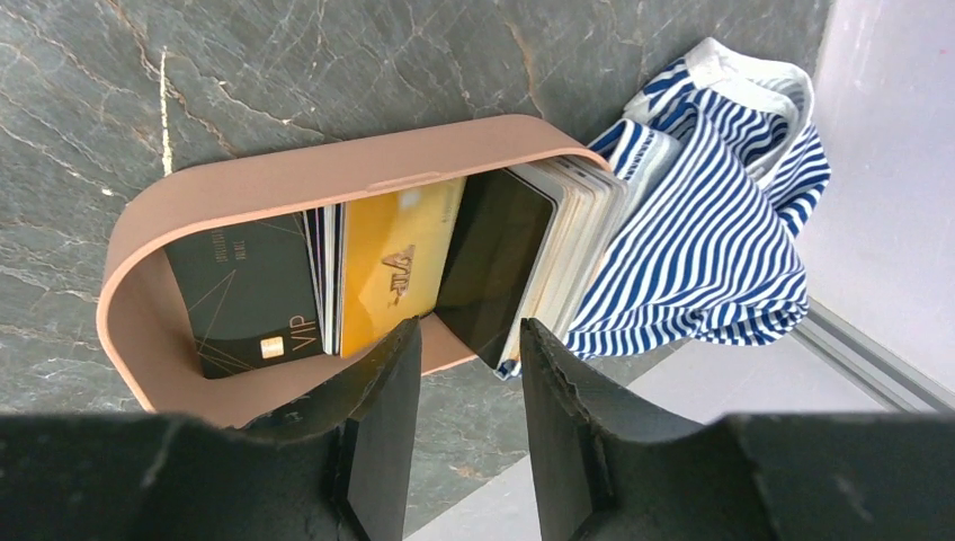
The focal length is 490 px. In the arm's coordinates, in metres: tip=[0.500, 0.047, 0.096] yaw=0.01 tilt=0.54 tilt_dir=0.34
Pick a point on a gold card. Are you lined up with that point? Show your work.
Gold card: at (399, 224)
Spot straight below the gripper: (395, 227)
Error right in the picture ≈ 0.002 m
Error up in the picture ≈ 0.000 m
Picture right, in the arm's axes = (cos(yaw), sin(yaw)) = (cos(0.01), sin(0.01)) = (1.000, 0.010)
Picture up, in the arm's axes = (-sin(yaw), cos(yaw)) = (-0.010, 1.000)
Move = error right · picture right + error up · picture up = 0.002 · (1.000, 0.010) + 0.000 · (-0.010, 1.000) = (0.002, 0.000) m
Goal = tip + move = (0.500, 0.047) + (0.002, 0.000) = (0.502, 0.047) m
Length of the move = √(0.002² + 0.000²) = 0.002 m
Lined up (within 0.02 m)? 0.002 < 0.02, so yes
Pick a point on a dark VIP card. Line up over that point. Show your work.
Dark VIP card: at (240, 264)
Spot straight below the gripper: (395, 227)
Error right in the picture ≈ -0.056 m
Error up in the picture ≈ -0.001 m
Picture right, in the arm's axes = (cos(yaw), sin(yaw)) = (cos(0.01), sin(0.01)) = (1.000, 0.010)
Picture up, in the arm's axes = (-sin(yaw), cos(yaw)) = (-0.010, 1.000)
Move = error right · picture right + error up · picture up = -0.056 · (1.000, 0.010) + (-0.001) · (-0.010, 1.000) = (-0.056, -0.002) m
Goal = tip + move = (0.500, 0.047) + (-0.056, -0.002) = (0.444, 0.045) m
Length of the move = √((-0.056)² + (-0.002)²) = 0.056 m
Lined up before the move (within 0.02 m)? 0.056 ≥ 0.02, so no
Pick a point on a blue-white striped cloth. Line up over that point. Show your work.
Blue-white striped cloth: at (711, 145)
Spot straight below the gripper: (395, 227)
Error right in the picture ≈ 0.155 m
Error up in the picture ≈ 0.004 m
Picture right, in the arm's axes = (cos(yaw), sin(yaw)) = (cos(0.01), sin(0.01)) = (1.000, 0.010)
Picture up, in the arm's axes = (-sin(yaw), cos(yaw)) = (-0.010, 1.000)
Move = error right · picture right + error up · picture up = 0.155 · (1.000, 0.010) + 0.004 · (-0.010, 1.000) = (0.155, 0.006) m
Goal = tip + move = (0.500, 0.047) + (0.155, 0.006) = (0.655, 0.053) m
Length of the move = √(0.155² + 0.006²) = 0.155 m
Lined up before the move (within 0.02 m)? 0.155 ≥ 0.02, so no
